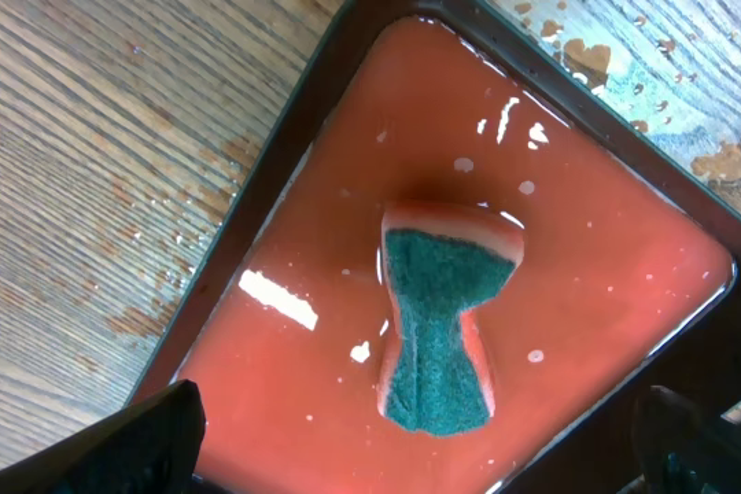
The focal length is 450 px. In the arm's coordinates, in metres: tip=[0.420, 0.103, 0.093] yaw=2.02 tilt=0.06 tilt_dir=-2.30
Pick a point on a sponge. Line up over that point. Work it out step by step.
Sponge: at (453, 247)
Where the gripper would land: (422, 269)
Error right in the picture: about 0.010 m
Error up in the picture: about 0.009 m
Picture right, in the arm's axes = (cos(yaw), sin(yaw)) = (cos(2.02), sin(2.02)) = (-0.434, 0.901)
Picture up, in the arm's axes = (-sin(yaw), cos(yaw)) = (-0.901, -0.434)
Move = error right * picture right + error up * picture up = 0.010 * (-0.434, 0.901) + 0.009 * (-0.901, -0.434) = (-0.012, 0.005) m
Target = tip + move = (0.420, 0.103) + (-0.012, 0.005) = (0.408, 0.108) m
Length of the move = sqrt((-0.012)^2 + 0.005^2) = 0.013 m
Lined up before the move (within 0.02 m)? 0.013 < 0.02, so yes
